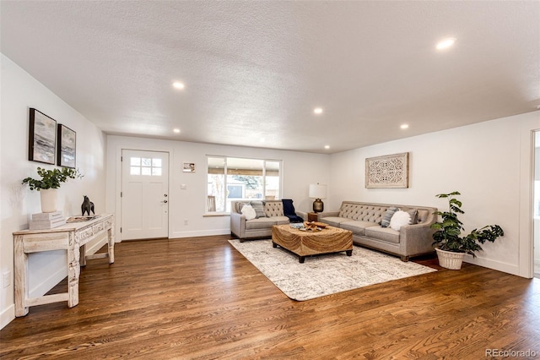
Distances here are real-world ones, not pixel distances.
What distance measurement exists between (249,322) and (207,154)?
4.35 m

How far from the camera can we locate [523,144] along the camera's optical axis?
325cm

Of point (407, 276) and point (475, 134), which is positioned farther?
point (475, 134)

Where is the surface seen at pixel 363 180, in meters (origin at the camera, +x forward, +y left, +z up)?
(5.96, -2.42, -0.01)

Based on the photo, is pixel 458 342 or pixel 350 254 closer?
pixel 458 342

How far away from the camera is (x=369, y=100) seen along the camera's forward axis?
2.82 meters

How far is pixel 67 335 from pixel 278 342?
5.67 ft

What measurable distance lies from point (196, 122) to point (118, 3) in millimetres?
2545

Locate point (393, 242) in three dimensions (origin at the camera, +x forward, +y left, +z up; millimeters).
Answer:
(4004, -2155, -1096)

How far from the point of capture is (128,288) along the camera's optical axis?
274 centimetres

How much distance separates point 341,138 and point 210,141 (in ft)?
9.80

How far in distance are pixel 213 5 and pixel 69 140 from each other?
2.93 meters

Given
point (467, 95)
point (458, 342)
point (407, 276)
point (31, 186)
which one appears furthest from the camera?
point (407, 276)

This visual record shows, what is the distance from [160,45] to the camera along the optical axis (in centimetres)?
174

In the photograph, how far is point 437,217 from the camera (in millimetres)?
4242

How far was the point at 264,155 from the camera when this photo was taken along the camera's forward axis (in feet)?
20.8

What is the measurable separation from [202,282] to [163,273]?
713 millimetres

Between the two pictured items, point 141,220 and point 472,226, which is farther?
point 141,220

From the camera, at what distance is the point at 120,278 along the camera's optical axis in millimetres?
3033

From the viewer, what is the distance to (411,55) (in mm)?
1828

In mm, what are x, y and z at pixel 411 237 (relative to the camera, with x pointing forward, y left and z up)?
(3846, -2366, -953)

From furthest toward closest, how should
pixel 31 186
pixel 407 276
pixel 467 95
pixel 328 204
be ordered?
1. pixel 328 204
2. pixel 407 276
3. pixel 467 95
4. pixel 31 186

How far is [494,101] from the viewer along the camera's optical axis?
2.82 meters
